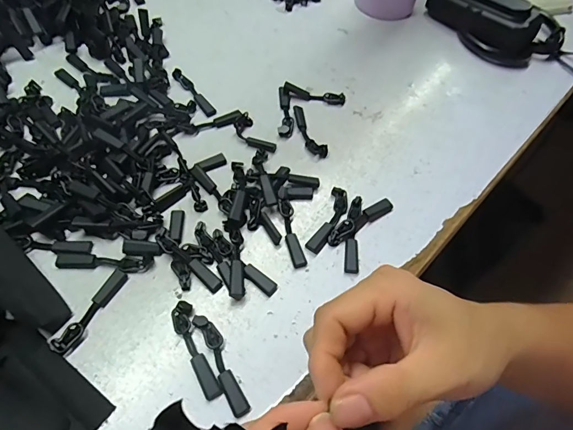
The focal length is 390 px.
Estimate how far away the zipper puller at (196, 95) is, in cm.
33.6
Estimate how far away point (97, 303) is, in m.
0.232
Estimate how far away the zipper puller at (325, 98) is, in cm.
34.1
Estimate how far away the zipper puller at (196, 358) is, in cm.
22.7
